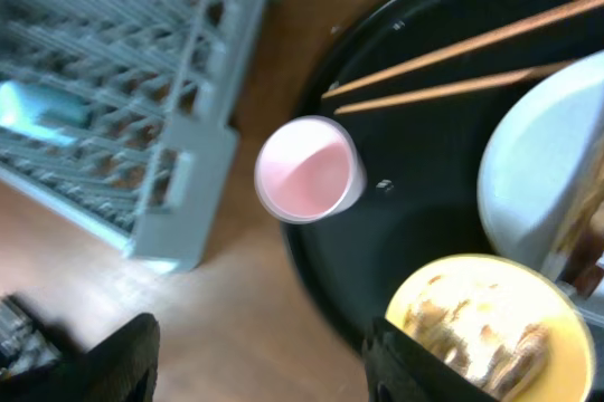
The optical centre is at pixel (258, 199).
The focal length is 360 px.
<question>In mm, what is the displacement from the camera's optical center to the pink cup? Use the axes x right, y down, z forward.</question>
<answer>(44, -19, 306)</answer>
